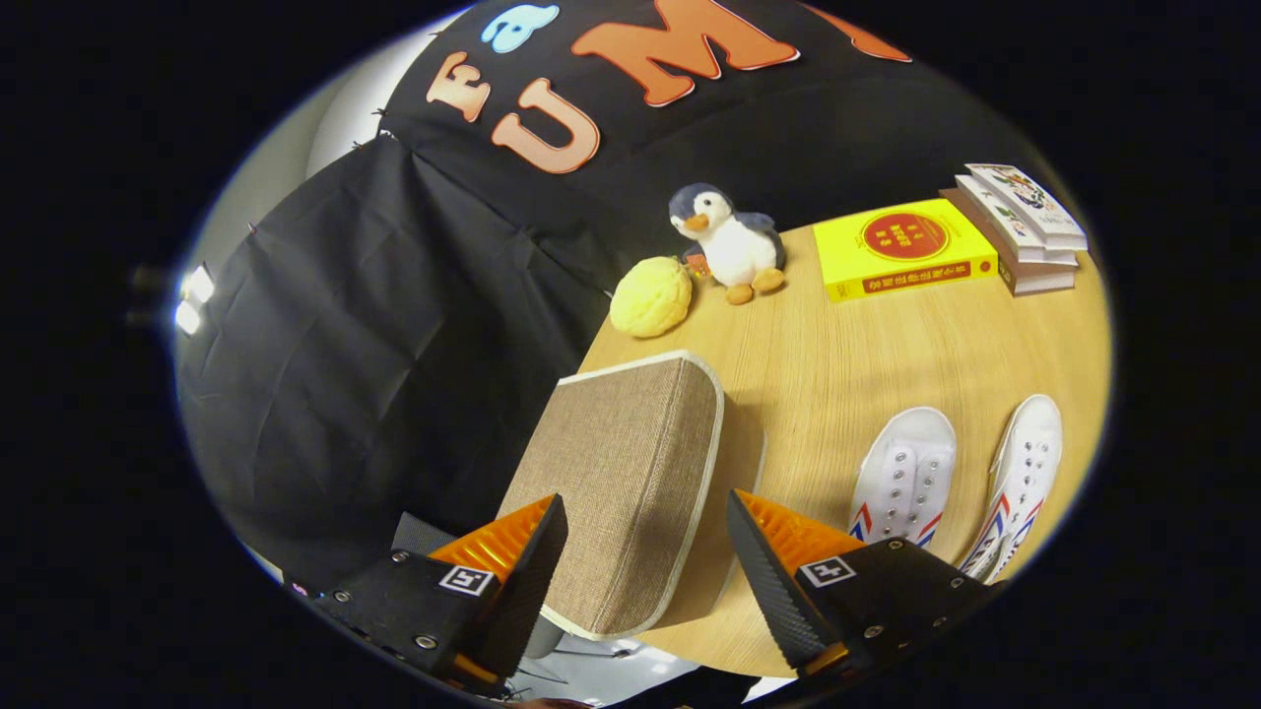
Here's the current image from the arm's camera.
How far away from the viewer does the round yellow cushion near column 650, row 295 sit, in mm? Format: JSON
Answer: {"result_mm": 543}
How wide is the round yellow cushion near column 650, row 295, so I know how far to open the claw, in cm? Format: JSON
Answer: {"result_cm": 14}
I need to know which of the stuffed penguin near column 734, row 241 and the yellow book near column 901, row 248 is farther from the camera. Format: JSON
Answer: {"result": "stuffed penguin"}
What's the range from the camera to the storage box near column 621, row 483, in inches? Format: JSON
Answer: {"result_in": 8}
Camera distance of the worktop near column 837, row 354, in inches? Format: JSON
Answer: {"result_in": 13}
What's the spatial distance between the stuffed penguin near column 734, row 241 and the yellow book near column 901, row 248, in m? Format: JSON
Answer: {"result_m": 0.26}
